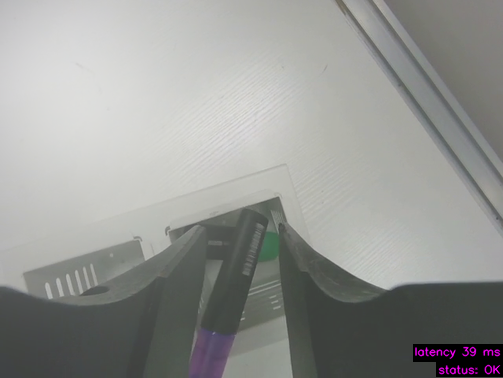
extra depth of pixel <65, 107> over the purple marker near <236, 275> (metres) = 0.138
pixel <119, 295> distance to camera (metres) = 0.069
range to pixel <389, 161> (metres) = 0.333
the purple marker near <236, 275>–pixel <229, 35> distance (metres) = 0.261
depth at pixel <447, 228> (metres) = 0.335
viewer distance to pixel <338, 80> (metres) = 0.332
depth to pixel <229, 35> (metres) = 0.326
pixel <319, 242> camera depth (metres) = 0.326
